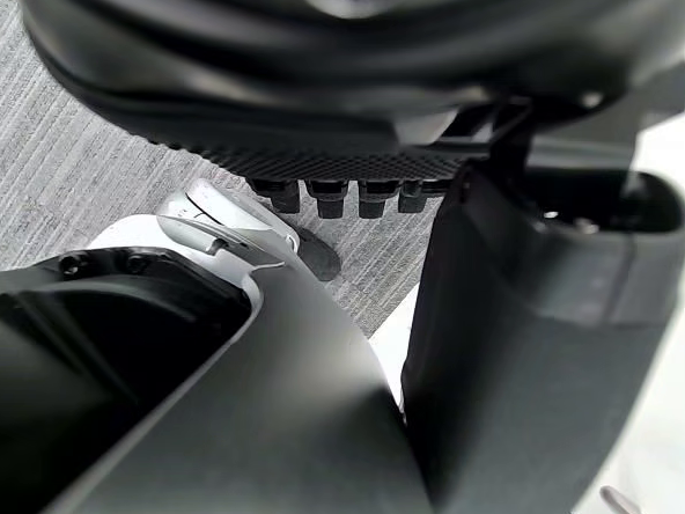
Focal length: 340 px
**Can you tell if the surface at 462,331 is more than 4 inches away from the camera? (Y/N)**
N.

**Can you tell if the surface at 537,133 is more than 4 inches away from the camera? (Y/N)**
N.

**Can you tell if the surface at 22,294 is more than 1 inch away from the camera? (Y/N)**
Y.

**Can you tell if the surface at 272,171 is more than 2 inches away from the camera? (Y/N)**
Y.

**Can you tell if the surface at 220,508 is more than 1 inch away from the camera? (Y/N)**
Y.

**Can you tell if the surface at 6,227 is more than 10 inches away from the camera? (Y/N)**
Y.

